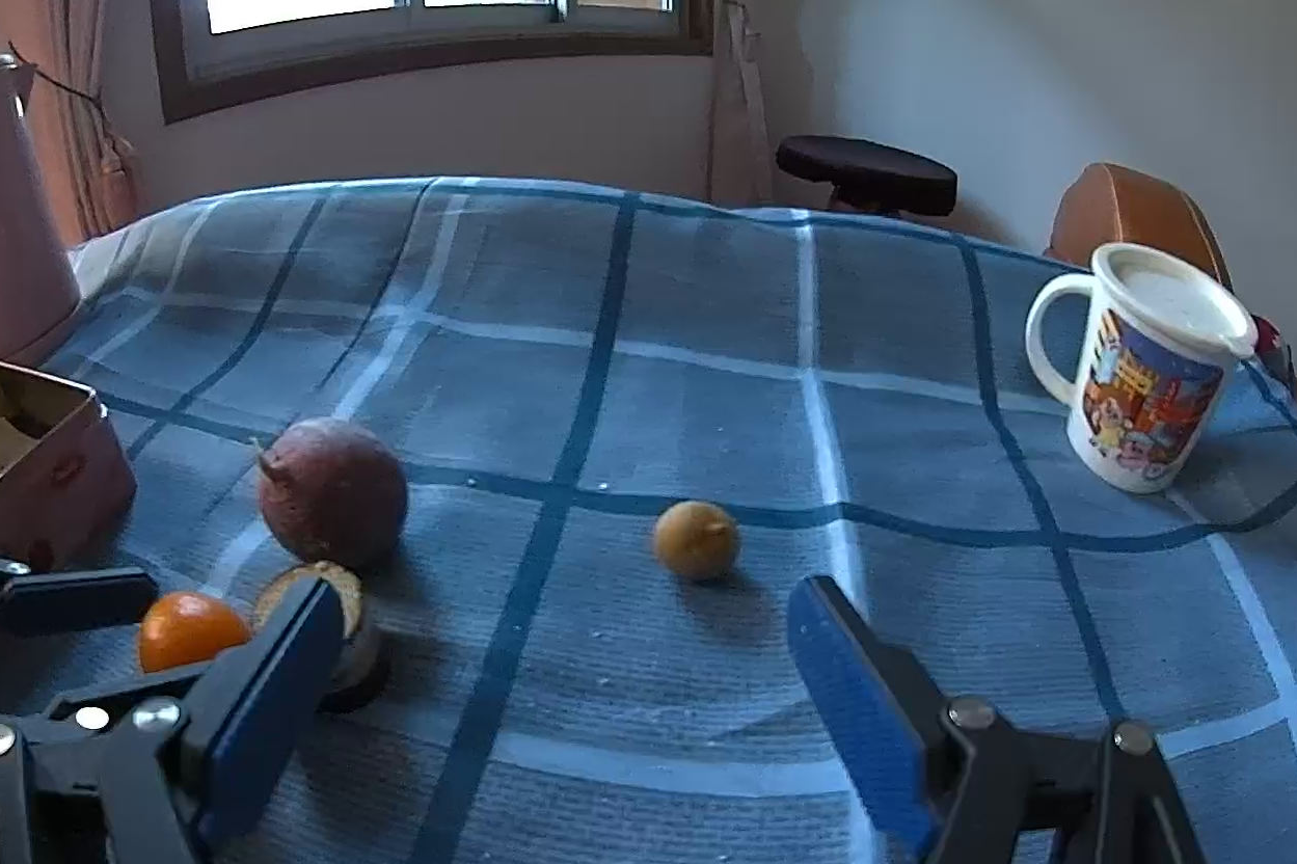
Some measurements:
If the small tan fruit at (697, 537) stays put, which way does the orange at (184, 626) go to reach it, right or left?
right

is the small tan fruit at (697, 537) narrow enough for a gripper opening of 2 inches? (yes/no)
Yes.

